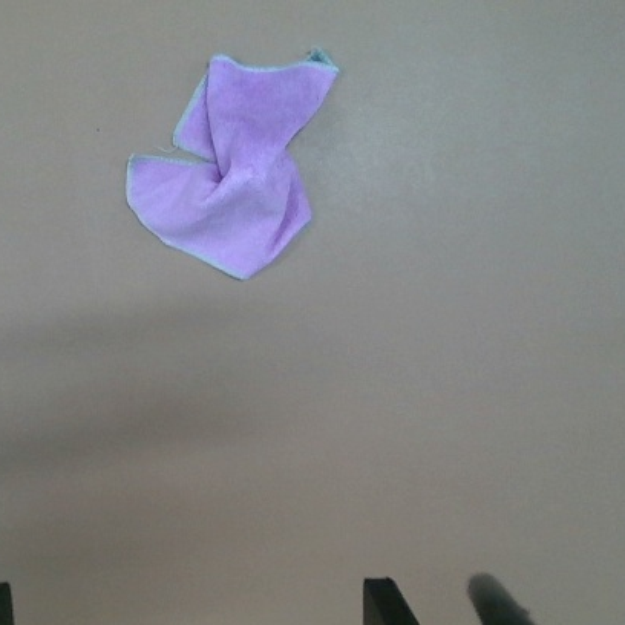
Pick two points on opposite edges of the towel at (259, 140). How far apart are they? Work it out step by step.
Actual span ≈ 21.7 cm
Edges: (173, 246), (327, 57)
Span in pixels = √((327 - 173)² + (246 - 57)²) = 244 px
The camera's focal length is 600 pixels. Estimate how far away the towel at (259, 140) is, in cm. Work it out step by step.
Distance = focal length · actual span / span in pixels = 600 · 21.7 / 244 = 53.4 cm
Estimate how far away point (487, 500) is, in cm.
62.1
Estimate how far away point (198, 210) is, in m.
0.550
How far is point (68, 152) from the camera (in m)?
0.548
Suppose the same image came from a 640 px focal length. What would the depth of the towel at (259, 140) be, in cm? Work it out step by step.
Distance = focal length · actual span / span in pixels = 640 · 21.7 / 244 = 56.9 cm
